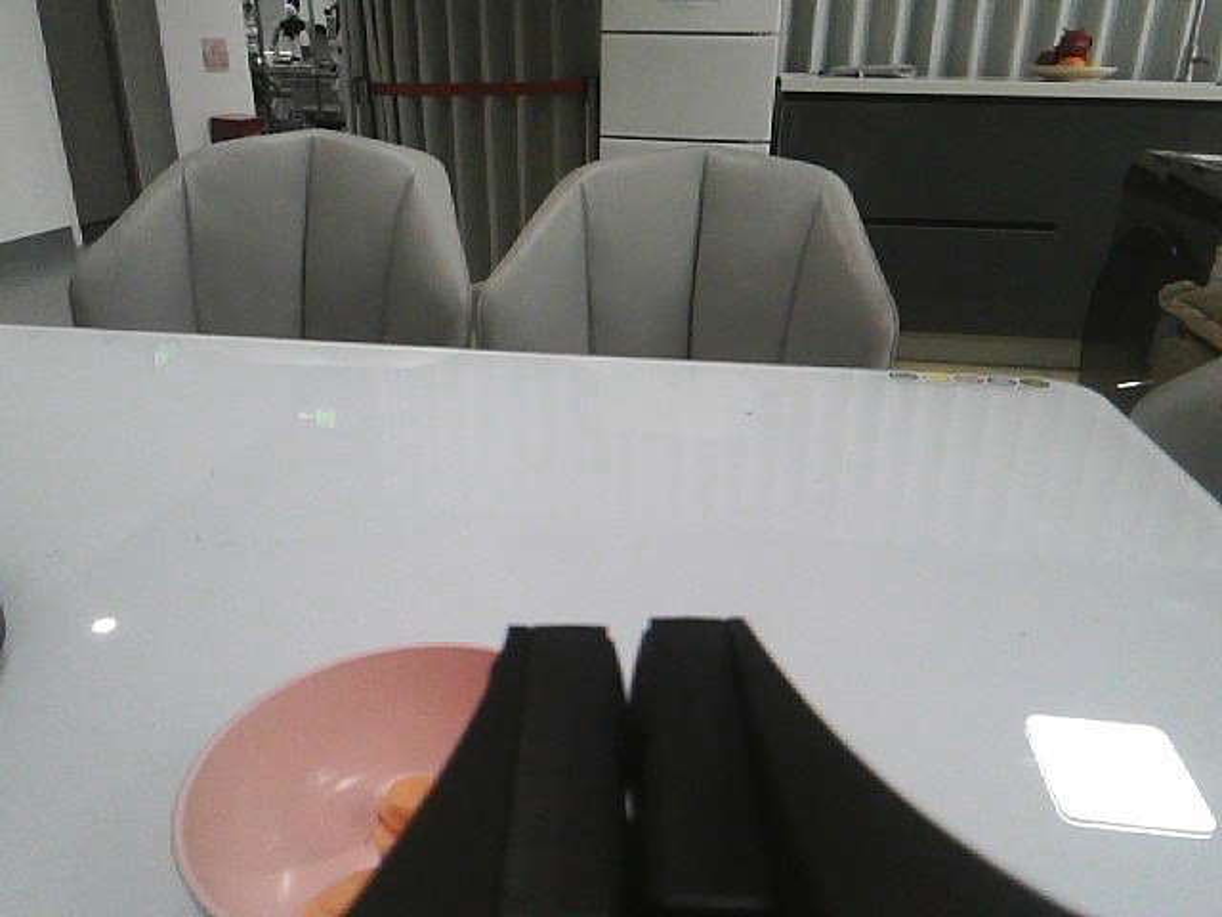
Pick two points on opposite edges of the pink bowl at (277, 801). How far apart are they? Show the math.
Actual size ≈ 6.5 cm
Opposite edges: (285, 684), (375, 822)
Size in pixels = √((375 − 285)² + (822 − 684)²) = 165 px
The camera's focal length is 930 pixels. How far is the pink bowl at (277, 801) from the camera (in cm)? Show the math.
Depth = focal length × actual size ÷ size in pixels = 930 × 6.5 ÷ 165 = 36.6 cm
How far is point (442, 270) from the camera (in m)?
1.087
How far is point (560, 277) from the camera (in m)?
1.131
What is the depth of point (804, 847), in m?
0.073
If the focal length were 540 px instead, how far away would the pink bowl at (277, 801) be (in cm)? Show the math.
Depth = focal length × actual size ÷ size in pixels = 540 × 6.5 ÷ 165 = 21.3 cm
